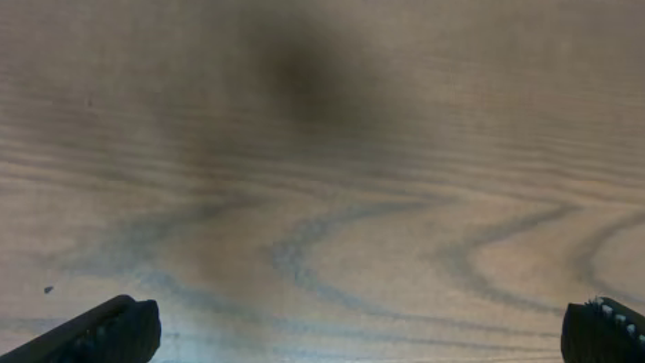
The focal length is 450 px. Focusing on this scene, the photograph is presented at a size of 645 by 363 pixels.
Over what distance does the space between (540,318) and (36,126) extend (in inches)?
13.05

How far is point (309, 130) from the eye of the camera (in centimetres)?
28.9

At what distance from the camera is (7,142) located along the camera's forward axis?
0.264m

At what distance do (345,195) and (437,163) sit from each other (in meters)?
0.068

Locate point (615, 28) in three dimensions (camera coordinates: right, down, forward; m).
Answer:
(0.240, -0.125, 0.339)

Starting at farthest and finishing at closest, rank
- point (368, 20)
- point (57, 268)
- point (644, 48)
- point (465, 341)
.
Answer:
point (644, 48)
point (368, 20)
point (465, 341)
point (57, 268)

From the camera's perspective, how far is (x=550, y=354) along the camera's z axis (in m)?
0.285

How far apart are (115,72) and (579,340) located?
277 mm

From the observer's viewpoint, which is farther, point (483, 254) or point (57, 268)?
point (483, 254)

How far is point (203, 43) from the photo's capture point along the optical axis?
0.289 meters

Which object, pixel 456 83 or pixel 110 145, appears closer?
pixel 110 145

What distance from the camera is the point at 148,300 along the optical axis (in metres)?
0.260

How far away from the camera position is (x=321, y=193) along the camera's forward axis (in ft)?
0.929

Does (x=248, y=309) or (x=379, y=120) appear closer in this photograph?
(x=248, y=309)

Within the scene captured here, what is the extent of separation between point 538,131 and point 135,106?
0.888ft

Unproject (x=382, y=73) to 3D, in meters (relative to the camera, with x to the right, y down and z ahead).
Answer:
(0.042, -0.074, 0.303)

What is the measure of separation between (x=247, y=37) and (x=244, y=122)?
0.057 m

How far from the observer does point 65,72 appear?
274mm

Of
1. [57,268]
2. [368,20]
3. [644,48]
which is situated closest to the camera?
[57,268]

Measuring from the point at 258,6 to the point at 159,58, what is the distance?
0.072 metres

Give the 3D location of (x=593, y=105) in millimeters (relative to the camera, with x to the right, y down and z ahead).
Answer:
(209, -58, 323)

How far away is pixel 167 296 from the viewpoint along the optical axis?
0.261m

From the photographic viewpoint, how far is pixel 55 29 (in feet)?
0.911
